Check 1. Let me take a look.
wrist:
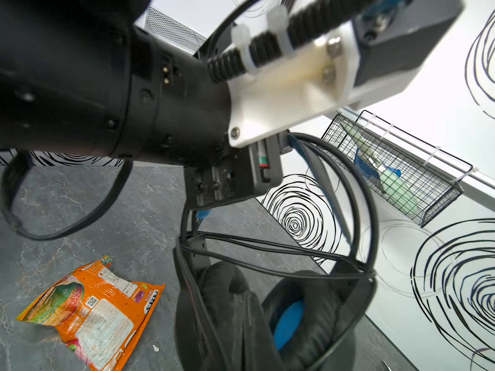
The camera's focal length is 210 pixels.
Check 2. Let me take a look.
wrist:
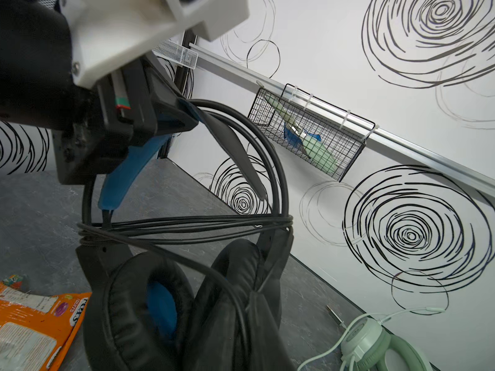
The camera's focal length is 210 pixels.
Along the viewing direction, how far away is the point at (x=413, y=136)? approximately 517 mm
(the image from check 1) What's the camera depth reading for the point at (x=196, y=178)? approximately 143 mm
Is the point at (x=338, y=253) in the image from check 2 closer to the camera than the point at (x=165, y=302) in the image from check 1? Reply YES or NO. NO
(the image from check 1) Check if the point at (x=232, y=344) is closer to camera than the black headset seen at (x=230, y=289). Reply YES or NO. YES
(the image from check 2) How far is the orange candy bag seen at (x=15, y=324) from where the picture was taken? approximately 246 mm
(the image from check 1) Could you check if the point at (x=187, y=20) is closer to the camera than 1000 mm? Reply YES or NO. YES
